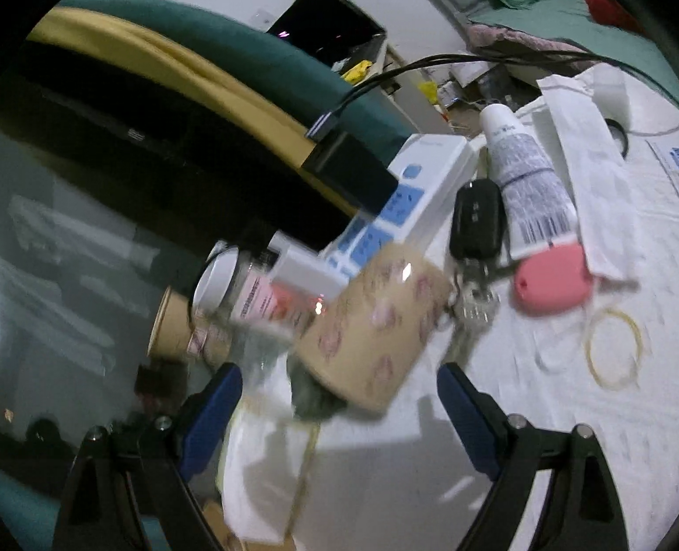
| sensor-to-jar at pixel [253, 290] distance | 23.8 cm |
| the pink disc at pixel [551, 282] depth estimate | 10.9 cm |
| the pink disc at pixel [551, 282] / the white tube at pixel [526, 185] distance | 6.4 cm |
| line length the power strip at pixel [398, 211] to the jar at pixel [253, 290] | 14.3 cm |
